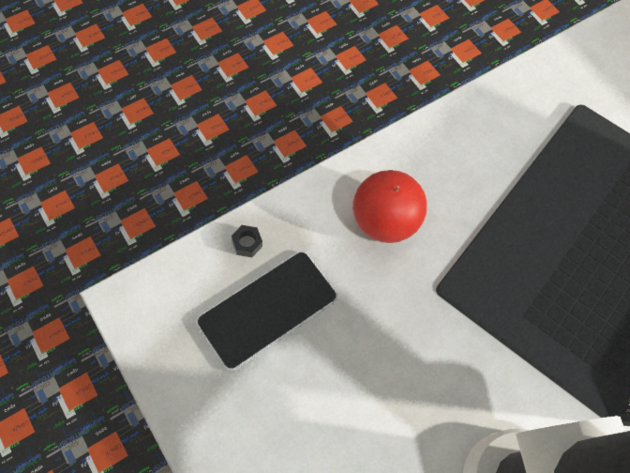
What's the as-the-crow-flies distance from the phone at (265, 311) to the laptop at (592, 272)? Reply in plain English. Around 0.379 m.
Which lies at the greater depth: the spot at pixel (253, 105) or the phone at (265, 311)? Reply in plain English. The spot at pixel (253, 105) is more distant.
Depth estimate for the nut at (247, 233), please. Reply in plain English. Roughly 0.723 m from the viewpoint.
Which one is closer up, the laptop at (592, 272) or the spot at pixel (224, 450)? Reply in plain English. I'd say the spot at pixel (224, 450).
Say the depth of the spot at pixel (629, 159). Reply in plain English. Roughly 0.801 m from the viewpoint.
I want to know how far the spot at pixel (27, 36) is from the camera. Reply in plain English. Somewhere near 1.924 m.
